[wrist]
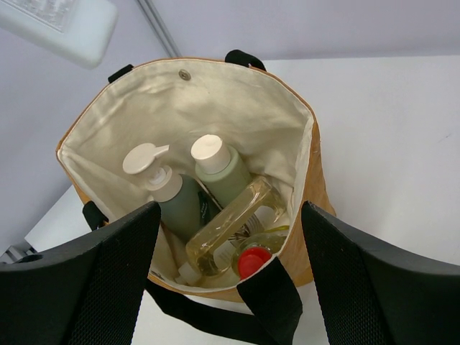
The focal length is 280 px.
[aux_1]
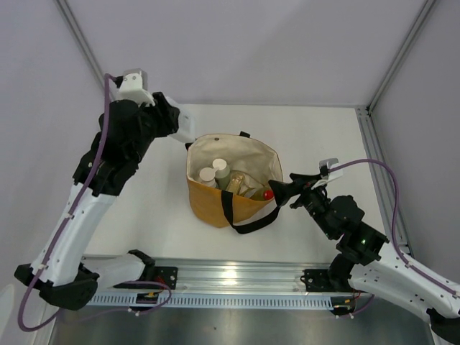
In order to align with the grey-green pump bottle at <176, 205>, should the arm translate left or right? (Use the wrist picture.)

Left

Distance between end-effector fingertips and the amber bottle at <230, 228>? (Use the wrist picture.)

0.252 meters

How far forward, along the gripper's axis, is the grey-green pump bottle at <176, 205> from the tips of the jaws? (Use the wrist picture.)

0.119 meters

